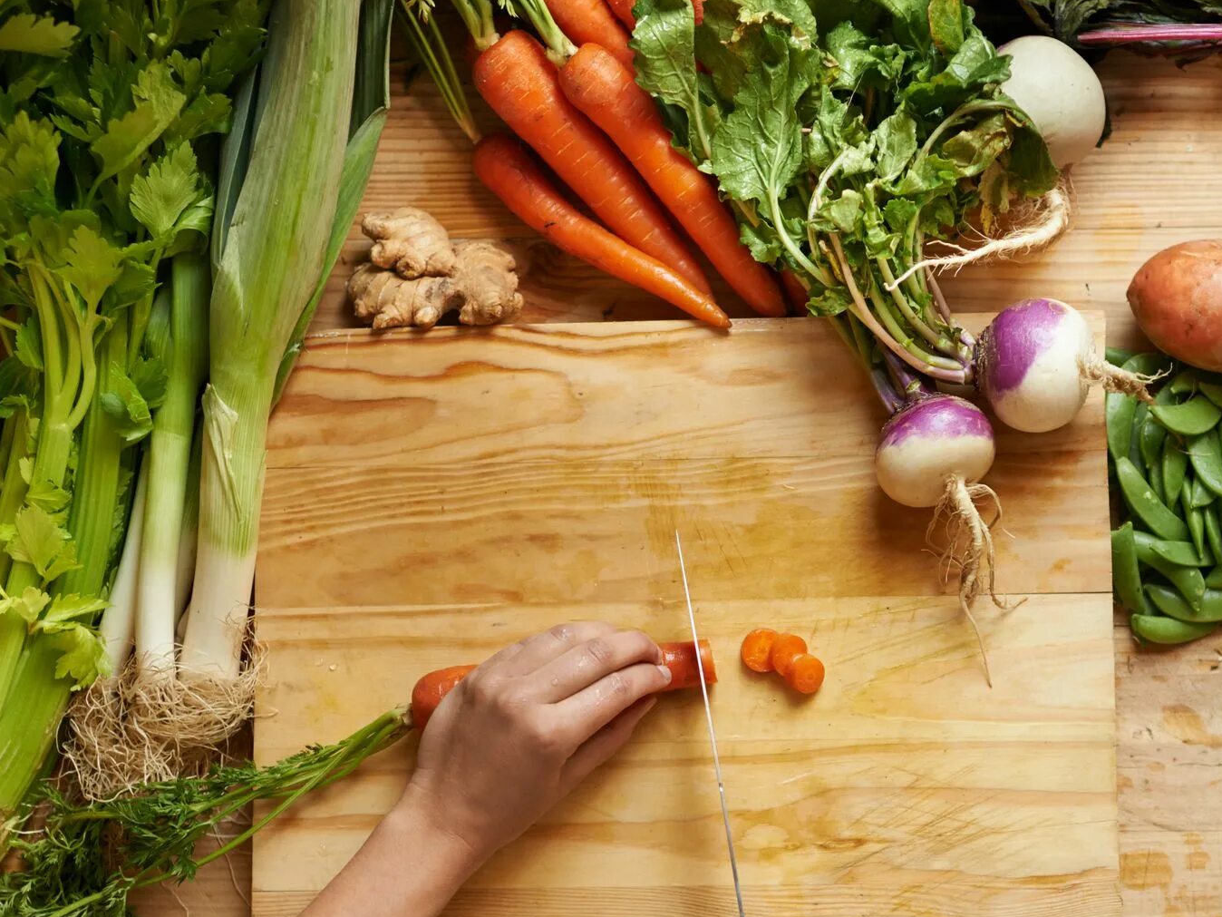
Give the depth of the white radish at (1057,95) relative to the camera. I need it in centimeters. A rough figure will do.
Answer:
73
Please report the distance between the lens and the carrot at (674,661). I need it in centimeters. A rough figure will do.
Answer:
73
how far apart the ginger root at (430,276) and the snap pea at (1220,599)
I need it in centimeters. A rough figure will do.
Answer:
47
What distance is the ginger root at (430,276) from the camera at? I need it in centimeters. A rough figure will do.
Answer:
77
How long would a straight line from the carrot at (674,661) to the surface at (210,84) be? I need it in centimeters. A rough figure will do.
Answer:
39
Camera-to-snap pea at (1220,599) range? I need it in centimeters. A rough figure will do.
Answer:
77
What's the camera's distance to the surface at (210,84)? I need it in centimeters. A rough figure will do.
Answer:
73
